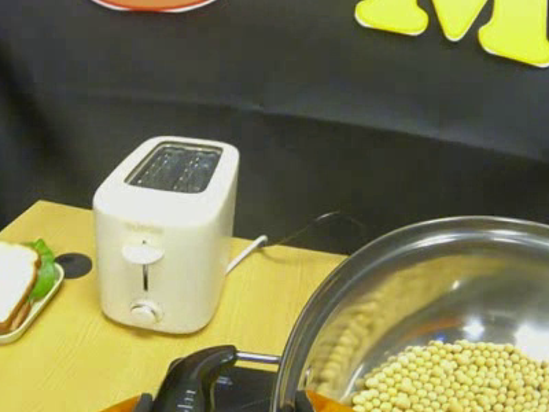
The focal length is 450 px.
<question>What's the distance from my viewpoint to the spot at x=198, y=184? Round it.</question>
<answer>42 centimetres</answer>
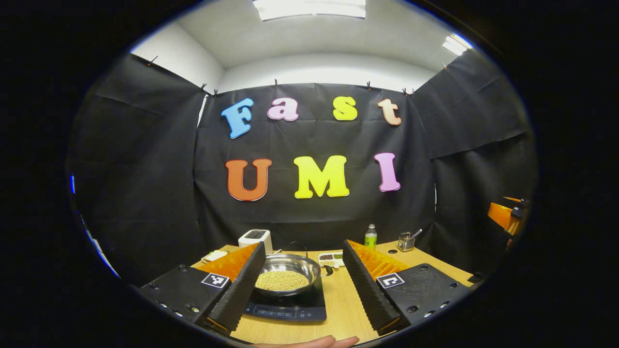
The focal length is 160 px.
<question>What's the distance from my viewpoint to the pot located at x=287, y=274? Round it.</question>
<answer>45 centimetres</answer>
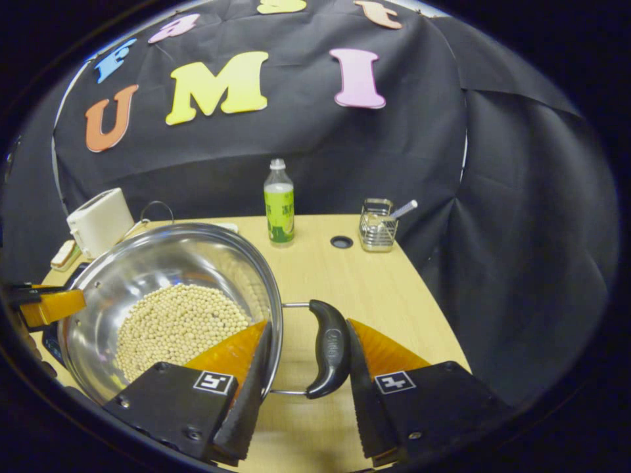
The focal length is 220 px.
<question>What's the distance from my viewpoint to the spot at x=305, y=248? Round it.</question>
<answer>48 centimetres</answer>
